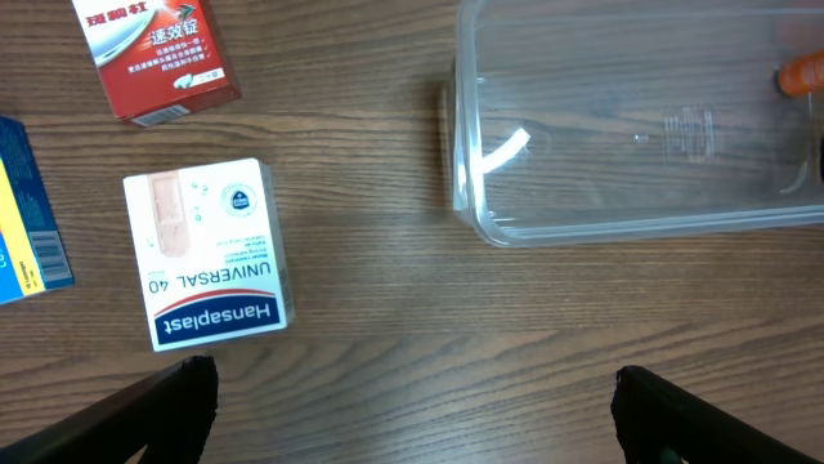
With the container at (631,135) and the white Hansaplast box at (201,208) compared, the object at the smaller distance from the fingertips is the white Hansaplast box.
The answer for where the container at (631,135) is vertically in the image relative to the red box at (152,38) is down.
The container at (631,135), compared to the red box at (152,38), appears on the right side in the image.
